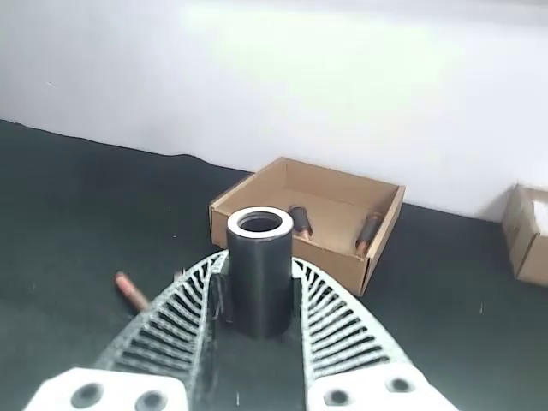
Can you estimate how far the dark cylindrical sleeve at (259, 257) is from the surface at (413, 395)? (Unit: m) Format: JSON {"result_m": 0.054}
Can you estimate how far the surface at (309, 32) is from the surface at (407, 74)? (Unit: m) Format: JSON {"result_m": 0.117}
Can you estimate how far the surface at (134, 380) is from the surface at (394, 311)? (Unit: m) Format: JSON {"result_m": 0.294}
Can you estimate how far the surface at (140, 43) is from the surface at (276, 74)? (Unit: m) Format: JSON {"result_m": 0.194}
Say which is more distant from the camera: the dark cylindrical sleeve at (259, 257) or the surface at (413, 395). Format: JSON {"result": "dark cylindrical sleeve at (259, 257)"}
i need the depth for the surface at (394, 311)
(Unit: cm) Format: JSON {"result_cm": 33.1}
